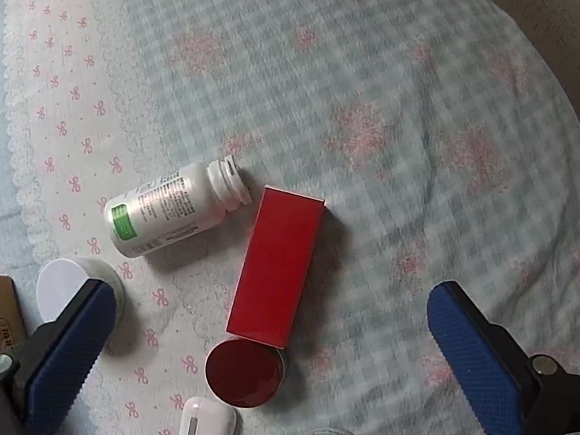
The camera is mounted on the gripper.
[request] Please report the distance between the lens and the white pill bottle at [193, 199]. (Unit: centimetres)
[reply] 24.9 centimetres.
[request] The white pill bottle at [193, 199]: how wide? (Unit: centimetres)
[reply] 4.6 centimetres.
